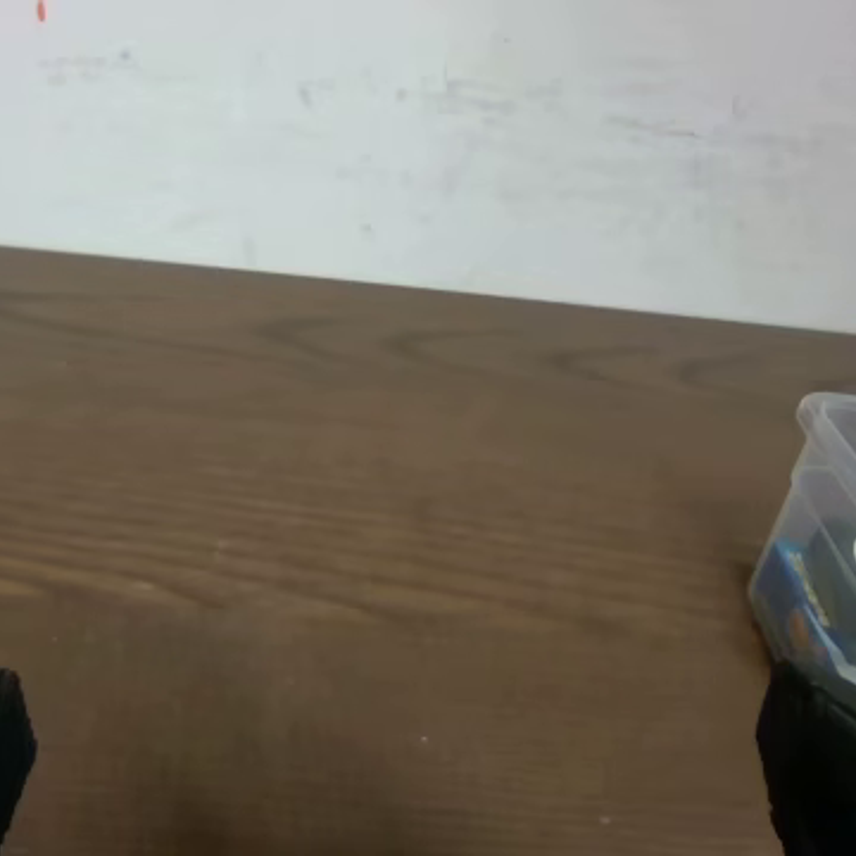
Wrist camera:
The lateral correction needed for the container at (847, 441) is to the right.
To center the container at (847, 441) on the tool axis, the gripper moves 17.8 centimetres to the right and 5.9 centimetres down.
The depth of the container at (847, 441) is 28.9 centimetres.
